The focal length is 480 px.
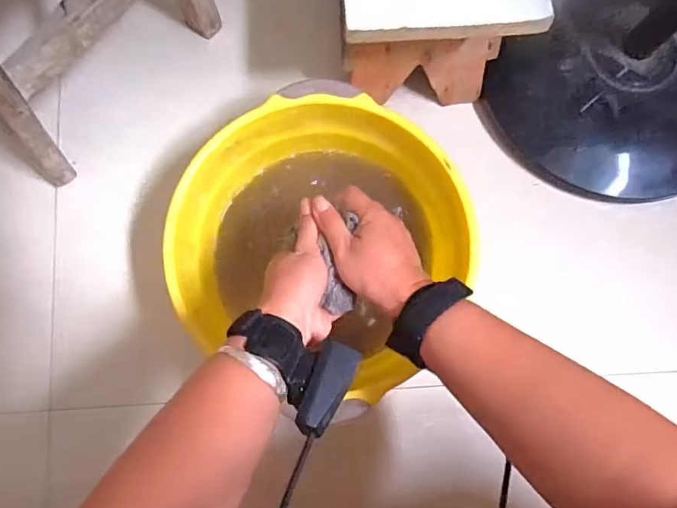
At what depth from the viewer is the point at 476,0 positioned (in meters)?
0.458

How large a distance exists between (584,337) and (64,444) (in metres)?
0.667

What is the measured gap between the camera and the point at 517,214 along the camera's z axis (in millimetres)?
637

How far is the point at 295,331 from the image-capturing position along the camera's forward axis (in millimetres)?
358

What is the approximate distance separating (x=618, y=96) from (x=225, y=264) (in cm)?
52.7

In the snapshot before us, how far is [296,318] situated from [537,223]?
0.401 m

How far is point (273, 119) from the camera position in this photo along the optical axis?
1.673ft

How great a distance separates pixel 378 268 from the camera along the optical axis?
38.9cm

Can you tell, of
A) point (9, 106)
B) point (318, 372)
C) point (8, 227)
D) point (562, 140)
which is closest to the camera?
point (318, 372)

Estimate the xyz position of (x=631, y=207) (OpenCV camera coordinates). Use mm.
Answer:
(364, -57, 605)

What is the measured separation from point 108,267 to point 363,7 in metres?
0.481

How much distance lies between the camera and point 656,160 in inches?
24.46

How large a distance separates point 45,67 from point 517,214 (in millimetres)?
577

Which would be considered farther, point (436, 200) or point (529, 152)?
point (529, 152)

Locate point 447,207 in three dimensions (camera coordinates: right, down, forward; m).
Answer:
(0.115, -0.049, 0.511)

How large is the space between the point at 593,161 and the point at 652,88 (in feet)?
0.372

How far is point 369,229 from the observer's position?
1.309 ft

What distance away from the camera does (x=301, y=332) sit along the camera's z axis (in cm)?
37.3

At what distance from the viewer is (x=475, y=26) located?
448 mm

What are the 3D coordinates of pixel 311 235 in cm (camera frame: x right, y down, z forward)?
(-2.4, -1.6, 42.3)

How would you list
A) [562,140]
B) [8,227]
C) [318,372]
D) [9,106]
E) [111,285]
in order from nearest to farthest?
[318,372]
[9,106]
[562,140]
[111,285]
[8,227]

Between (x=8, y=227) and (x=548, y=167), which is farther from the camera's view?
(x=8, y=227)

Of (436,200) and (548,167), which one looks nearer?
(436,200)
